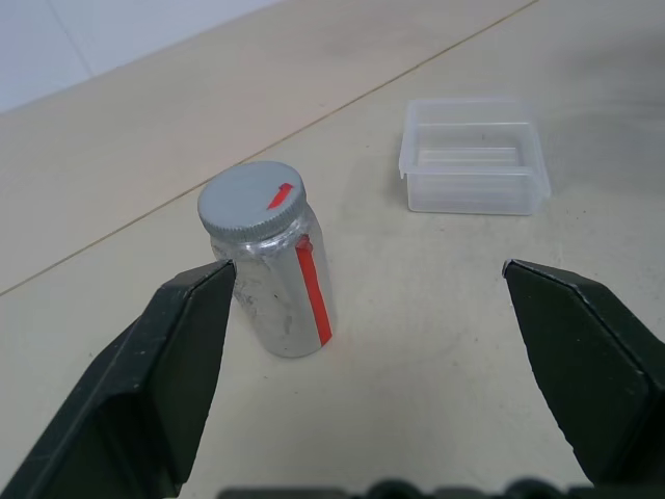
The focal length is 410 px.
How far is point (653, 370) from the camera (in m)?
0.06
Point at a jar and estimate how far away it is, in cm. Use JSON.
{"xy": [260, 220], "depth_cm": 17.2}
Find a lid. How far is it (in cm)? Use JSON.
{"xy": [253, 200], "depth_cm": 17.7}
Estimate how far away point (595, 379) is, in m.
0.07
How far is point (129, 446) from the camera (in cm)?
6.1
